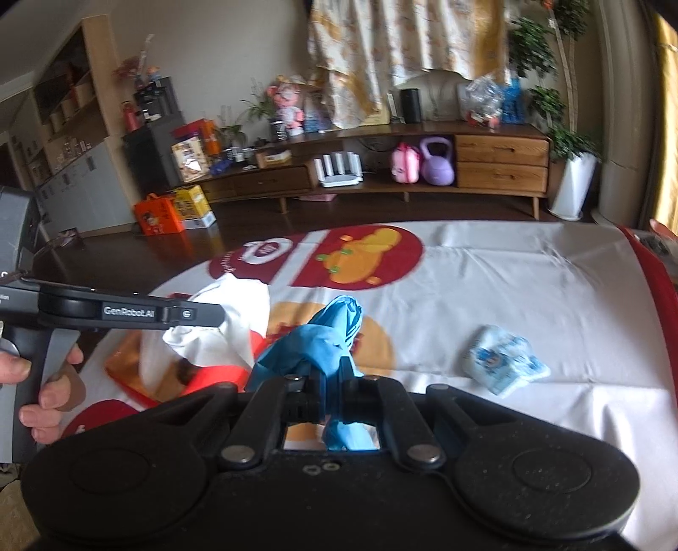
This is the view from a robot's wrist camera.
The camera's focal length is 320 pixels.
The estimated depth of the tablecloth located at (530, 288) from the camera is 41.8 cm.
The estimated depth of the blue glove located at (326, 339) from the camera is 13.5 cm.
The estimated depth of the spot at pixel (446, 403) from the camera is 7.6 cm.
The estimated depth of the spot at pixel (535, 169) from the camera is 129.2 cm.
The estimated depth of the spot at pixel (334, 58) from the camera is 141.8 cm.
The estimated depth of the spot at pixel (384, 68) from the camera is 141.6 cm.
